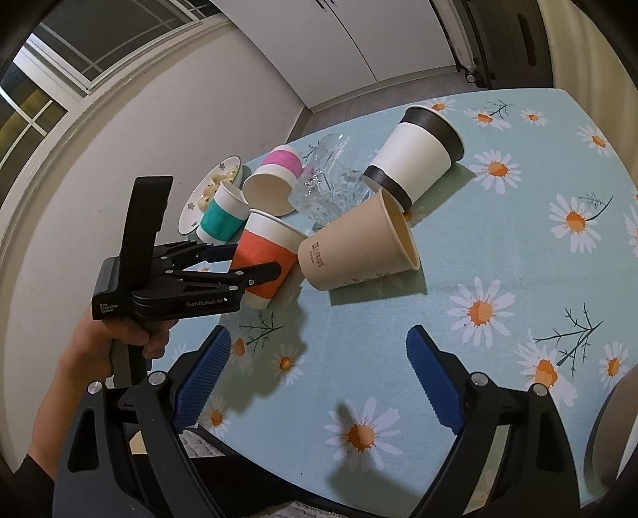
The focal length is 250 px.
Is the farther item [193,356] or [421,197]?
[421,197]

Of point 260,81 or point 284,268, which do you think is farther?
point 260,81

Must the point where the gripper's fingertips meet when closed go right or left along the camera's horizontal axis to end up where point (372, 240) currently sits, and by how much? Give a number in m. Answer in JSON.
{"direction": "right", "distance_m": 0.038}

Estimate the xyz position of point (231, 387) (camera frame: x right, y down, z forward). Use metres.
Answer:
(-0.100, 0.146, 0.252)

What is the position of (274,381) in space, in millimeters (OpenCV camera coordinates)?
(-42, 119, 226)

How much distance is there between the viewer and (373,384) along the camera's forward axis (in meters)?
0.18

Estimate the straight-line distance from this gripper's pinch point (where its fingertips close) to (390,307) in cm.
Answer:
9.3

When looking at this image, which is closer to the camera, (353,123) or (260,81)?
(353,123)

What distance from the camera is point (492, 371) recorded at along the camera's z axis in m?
0.13

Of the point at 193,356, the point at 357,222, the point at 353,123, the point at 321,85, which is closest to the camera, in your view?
the point at 193,356

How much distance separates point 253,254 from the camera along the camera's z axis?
0.23 m

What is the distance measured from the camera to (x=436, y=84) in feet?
3.09

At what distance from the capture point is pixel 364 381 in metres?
0.18

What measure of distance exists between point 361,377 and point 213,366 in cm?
13.2

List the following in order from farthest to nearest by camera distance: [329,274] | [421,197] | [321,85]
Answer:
[321,85] > [421,197] > [329,274]

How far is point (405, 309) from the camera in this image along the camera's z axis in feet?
0.62

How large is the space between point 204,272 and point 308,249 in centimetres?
9.0

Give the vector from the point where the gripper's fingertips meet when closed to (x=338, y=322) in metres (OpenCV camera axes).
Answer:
(0.020, 0.016, 0.090)

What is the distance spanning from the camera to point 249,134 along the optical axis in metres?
1.04

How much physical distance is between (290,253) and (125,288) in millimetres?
155

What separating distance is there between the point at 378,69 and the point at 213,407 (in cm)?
161.6

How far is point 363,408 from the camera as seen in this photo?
0.17 metres

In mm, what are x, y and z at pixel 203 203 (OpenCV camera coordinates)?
(-232, -127, 455)

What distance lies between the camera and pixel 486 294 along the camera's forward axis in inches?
6.14

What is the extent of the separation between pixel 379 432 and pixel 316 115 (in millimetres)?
1709

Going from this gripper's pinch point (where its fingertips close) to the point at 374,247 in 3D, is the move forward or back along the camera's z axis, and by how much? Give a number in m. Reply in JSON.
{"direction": "forward", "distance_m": 0.039}

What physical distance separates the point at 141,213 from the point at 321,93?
5.177ft
